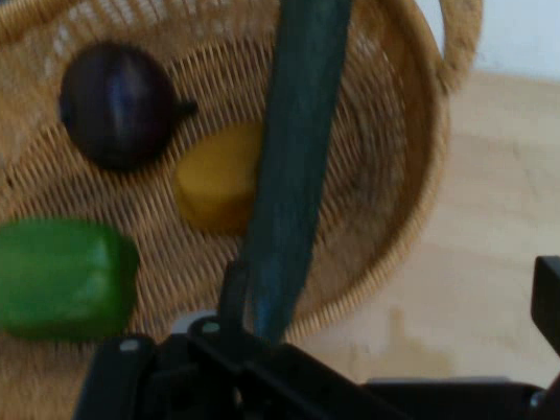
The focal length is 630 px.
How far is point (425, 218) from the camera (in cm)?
32.3
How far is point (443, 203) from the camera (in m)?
0.40
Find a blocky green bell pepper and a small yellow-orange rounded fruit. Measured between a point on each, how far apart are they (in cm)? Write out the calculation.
Blocky green bell pepper: at (56, 279), depth ~ 35.3 cm
Small yellow-orange rounded fruit: at (216, 181), depth ~ 35.9 cm
Gap in the image plane ~ 10.4 cm
Depth gap = 35.9 - 35.3 = 0.6 cm
Distance = sqrt(gap in the image plane**2 + depth gap**2) = sqrt(10.4**2 + 0.6**2) = 10.4 cm
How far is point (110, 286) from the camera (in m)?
0.36
